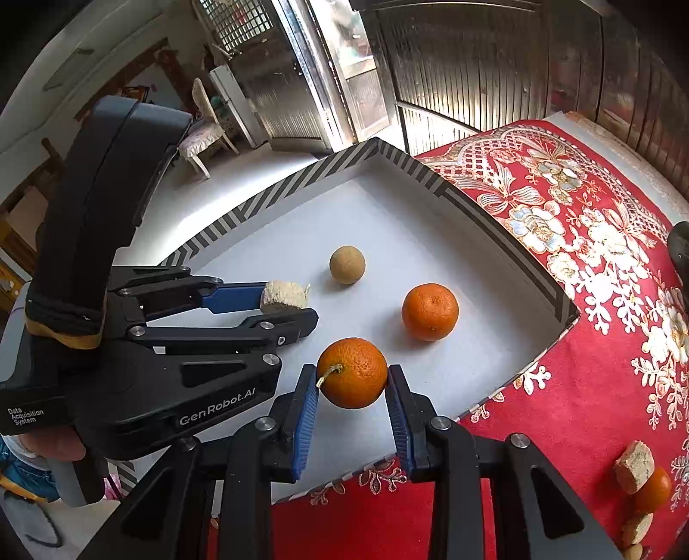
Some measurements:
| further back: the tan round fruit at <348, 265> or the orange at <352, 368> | the tan round fruit |
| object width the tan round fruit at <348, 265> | 2.4 cm |
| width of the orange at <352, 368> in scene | 3.0 cm |
